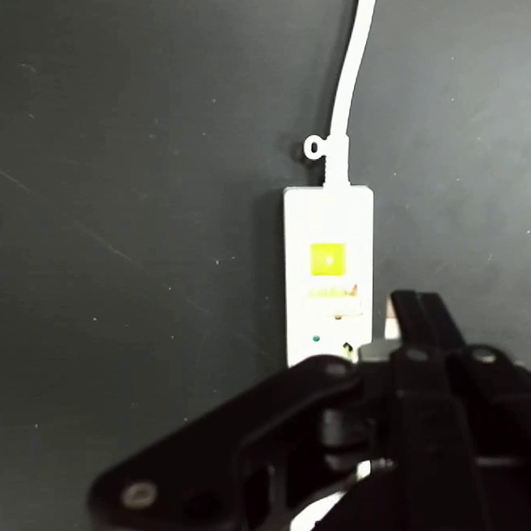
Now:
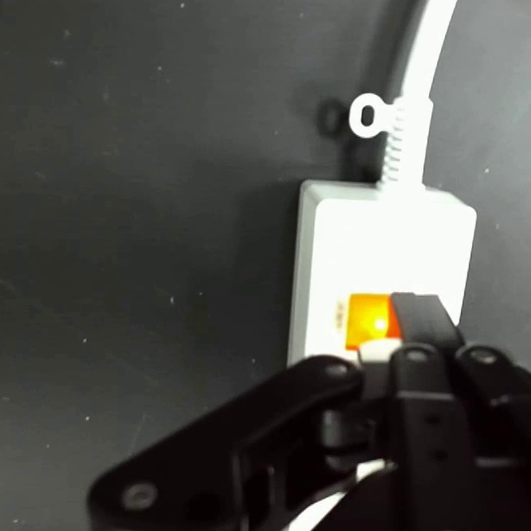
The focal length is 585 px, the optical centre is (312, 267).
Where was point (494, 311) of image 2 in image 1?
[412, 261]
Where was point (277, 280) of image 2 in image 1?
[277, 247]
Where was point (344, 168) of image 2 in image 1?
[308, 179]
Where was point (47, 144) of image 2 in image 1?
[146, 178]
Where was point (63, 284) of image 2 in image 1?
[156, 256]
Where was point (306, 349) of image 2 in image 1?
[290, 278]
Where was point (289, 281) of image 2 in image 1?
[284, 247]
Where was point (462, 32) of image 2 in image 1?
[367, 97]
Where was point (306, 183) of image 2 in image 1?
[286, 189]
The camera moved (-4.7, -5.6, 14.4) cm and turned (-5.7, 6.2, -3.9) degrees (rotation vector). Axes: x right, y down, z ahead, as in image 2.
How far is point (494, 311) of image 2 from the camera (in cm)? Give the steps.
In image 1: (412, 261)
Lens distortion: small
With the camera's turn undone = (412, 261) rotated by (5.7, -6.2, 3.9) degrees = (350, 208)
Parallax in x = 350 − 494 = -144 px
Pixels from centre = 350 − 312 = 38 px
Depth = (focal length × move right − pixels from centre × move ahead) / parallax = (585 × (-4.7) − 38 × 14.4) / (-144) = (-2749.5 − 547.2) / (-144) = -3296.7 / (-144) = 22.9 cm
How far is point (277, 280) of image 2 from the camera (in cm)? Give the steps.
In image 1: (277, 247)
Lens distortion: small
With the camera's turn undone = (277, 247) rotated by (5.7, -6.2, 3.9) degrees = (216, 183)
Parallax in y = 183 − 280 = -97 px
Pixels from centre = 183 − 267 = -84 px
Depth = (focal length × move down − pixels from centre × move ahead) / parallax = (585 × (-5.6) − (-84) × 14.4) / (-97) = (-3276 − (-1209.6)) / (-97) = -2066.4 / (-97) = 21.3 cm
